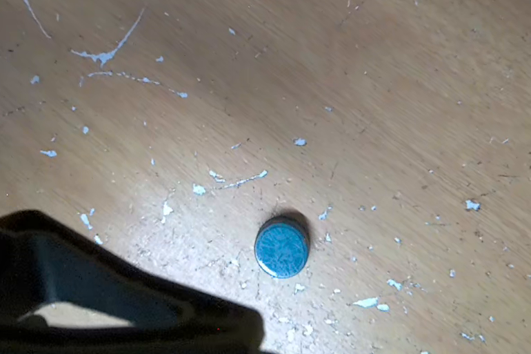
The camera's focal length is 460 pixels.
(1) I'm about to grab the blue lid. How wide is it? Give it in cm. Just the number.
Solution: 3.1
